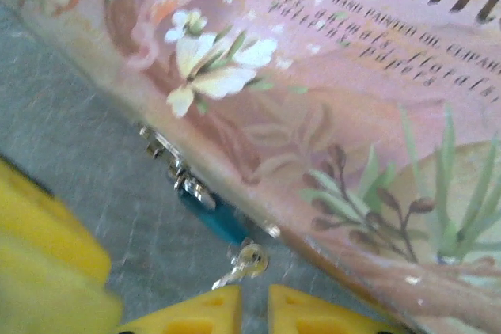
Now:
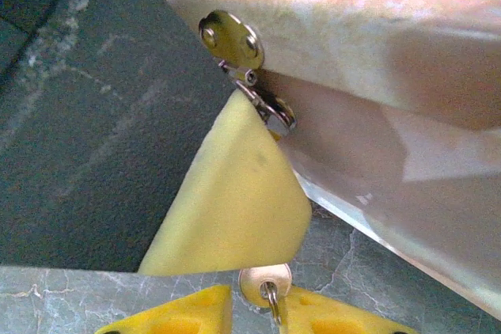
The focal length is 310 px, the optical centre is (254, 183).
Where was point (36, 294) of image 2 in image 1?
out of view
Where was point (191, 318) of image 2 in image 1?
moved
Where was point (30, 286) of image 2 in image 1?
out of view
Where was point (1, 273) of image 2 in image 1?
out of view
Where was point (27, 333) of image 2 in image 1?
out of view
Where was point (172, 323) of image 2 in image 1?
moved
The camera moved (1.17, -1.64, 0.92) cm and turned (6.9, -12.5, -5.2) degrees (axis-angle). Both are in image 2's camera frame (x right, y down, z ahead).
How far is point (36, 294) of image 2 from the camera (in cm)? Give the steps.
In image 1: out of view, so can't triangulate
Estimated depth: about 19.8 cm
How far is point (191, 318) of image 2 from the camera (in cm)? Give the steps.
In image 1: it moved, so can't triangulate
Estimated depth: about 7.0 cm
